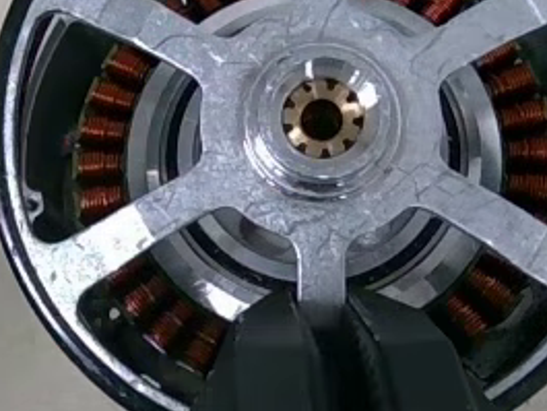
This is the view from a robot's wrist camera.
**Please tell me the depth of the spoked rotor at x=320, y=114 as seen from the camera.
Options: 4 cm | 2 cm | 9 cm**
9 cm

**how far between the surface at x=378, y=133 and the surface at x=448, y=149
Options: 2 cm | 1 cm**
2 cm

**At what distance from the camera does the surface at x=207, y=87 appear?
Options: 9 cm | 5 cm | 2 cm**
9 cm

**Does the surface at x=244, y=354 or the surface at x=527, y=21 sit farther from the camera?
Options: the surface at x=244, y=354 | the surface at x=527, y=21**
the surface at x=527, y=21

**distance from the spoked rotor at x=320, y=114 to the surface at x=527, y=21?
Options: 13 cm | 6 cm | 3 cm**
3 cm

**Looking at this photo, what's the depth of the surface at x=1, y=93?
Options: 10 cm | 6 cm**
10 cm

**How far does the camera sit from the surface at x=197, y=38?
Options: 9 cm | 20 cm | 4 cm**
9 cm

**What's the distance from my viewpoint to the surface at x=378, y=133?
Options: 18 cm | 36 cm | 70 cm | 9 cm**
9 cm

